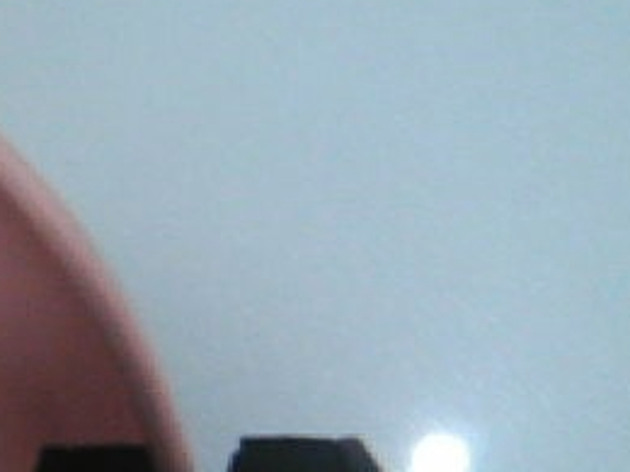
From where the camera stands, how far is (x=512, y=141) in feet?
1.572

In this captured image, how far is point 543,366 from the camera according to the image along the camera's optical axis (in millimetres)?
413

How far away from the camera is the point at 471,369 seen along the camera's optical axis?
41.2 centimetres

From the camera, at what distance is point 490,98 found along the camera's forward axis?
494mm

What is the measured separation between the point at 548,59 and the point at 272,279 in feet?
0.526

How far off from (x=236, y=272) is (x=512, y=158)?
12.0 centimetres

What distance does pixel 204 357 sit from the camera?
16.34 inches

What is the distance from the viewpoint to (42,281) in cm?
15.4

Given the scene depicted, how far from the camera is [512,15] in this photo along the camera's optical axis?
0.525 m

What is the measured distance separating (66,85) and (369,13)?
0.138 meters

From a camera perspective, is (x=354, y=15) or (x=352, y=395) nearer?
(x=352, y=395)

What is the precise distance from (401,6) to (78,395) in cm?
40.2

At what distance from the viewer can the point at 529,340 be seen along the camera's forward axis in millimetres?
419

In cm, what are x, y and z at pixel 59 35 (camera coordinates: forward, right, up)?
(52.6, -11.5, 9.1)

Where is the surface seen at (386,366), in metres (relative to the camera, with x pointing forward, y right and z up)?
(0.412, 0.024, -0.045)

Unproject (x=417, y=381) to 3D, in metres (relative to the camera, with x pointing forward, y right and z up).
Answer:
(0.408, 0.034, -0.049)

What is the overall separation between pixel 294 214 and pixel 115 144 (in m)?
0.084

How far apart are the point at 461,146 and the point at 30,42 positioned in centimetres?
19.8

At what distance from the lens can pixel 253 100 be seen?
0.497 meters
